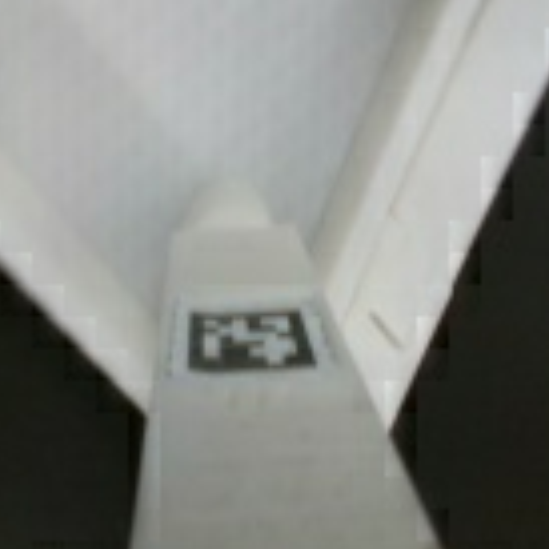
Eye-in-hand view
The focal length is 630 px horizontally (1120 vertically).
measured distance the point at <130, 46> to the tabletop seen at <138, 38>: 3 mm.
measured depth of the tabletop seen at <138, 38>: 177 mm.
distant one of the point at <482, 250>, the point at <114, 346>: The point at <482, 250>.
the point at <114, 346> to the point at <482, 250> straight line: 114 mm.
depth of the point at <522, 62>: 165 mm.
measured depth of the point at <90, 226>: 182 mm.
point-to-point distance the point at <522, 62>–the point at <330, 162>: 53 mm.
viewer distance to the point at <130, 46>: 177 mm.
